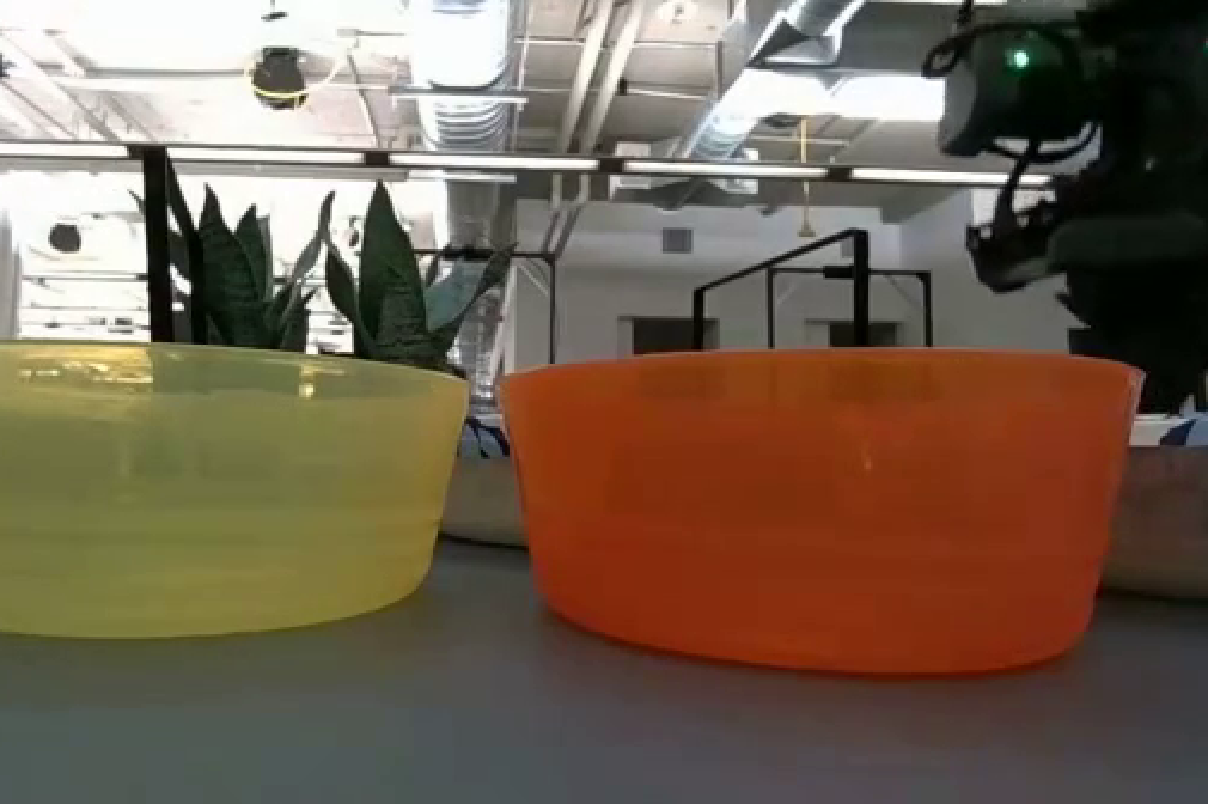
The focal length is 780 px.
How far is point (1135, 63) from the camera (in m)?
0.395
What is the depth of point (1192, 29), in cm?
38.3
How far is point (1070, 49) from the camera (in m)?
0.389
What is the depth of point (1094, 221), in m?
0.346
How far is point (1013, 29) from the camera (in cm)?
40.4
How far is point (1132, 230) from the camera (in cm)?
33.5
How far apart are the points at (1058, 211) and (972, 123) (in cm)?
6.7
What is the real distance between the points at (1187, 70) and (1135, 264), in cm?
12.7
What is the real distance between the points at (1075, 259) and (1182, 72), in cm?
12.5
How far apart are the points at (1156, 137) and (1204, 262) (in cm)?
10.3
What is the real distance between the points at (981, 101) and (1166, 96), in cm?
8.2
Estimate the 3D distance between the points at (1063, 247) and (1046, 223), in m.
0.069
